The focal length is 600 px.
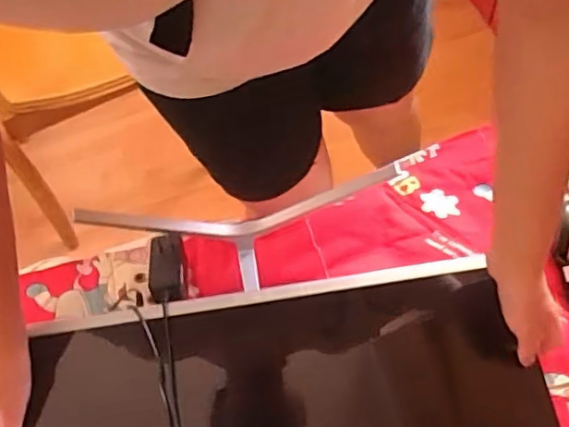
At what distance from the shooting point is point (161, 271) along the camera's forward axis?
635mm

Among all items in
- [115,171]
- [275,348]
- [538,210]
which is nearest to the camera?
[538,210]

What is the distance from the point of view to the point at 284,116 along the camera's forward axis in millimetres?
725

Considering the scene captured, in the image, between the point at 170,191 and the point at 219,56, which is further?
the point at 170,191

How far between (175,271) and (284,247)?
0.563 feet

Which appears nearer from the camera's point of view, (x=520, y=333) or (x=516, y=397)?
(x=520, y=333)

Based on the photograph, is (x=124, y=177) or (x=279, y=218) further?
(x=124, y=177)

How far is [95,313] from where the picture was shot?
28.98 inches

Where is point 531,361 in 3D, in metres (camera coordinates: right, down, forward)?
(0.237, 0.142, 0.578)

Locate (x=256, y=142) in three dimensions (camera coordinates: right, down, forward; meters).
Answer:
(-0.034, -0.085, 0.723)

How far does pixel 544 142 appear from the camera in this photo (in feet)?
1.433

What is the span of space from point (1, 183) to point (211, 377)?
0.762 meters

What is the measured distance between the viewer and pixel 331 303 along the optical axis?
96.2 centimetres

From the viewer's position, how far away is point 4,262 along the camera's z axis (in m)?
0.533

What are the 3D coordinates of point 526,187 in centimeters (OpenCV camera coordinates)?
(18.4, -2.0, 45.9)

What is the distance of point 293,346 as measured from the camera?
3.159 ft

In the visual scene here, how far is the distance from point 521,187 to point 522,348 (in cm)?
18.0

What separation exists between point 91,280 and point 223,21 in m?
0.415

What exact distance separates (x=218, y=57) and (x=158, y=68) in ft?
0.239

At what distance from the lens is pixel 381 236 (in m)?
0.793

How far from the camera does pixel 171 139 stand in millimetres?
1464

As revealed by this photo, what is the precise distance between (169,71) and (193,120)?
0.141m

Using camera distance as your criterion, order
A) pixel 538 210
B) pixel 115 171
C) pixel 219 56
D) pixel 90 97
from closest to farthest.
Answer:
1. pixel 538 210
2. pixel 219 56
3. pixel 90 97
4. pixel 115 171
